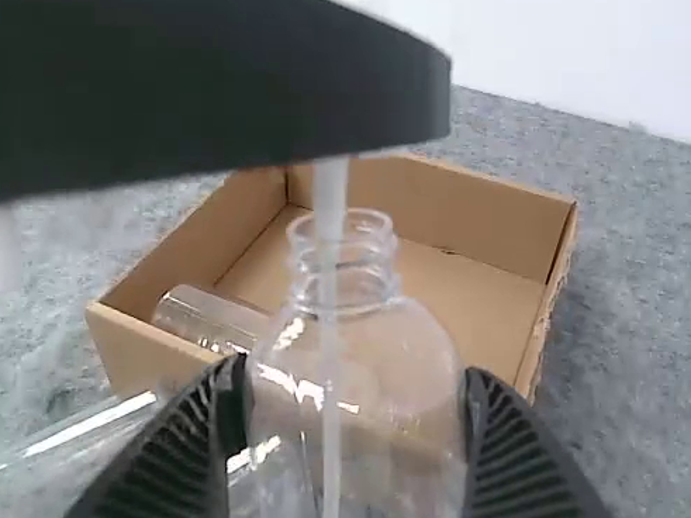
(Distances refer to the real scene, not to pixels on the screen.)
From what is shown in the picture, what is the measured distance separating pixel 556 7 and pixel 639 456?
0.29 meters

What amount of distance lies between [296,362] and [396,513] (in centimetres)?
3.5

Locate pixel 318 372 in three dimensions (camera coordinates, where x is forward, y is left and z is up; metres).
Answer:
(0.120, 0.005, -0.021)

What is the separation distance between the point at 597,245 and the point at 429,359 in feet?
0.83

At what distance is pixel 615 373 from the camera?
0.28 metres

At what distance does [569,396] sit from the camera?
275 mm

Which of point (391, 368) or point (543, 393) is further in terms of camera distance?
point (543, 393)

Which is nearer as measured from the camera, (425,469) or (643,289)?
(425,469)

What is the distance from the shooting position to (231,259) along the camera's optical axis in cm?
33.5

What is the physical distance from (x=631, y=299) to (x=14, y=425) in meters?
0.29

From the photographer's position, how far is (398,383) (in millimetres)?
118

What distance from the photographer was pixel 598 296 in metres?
0.32

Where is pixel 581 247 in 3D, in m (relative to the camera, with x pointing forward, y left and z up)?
(0.342, -0.129, 0.007)

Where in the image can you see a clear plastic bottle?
(352, 320)

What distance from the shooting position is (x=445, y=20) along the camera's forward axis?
454 mm

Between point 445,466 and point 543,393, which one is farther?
point 543,393

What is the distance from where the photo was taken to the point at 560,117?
1.442ft

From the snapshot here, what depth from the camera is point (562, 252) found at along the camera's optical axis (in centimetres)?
28.1
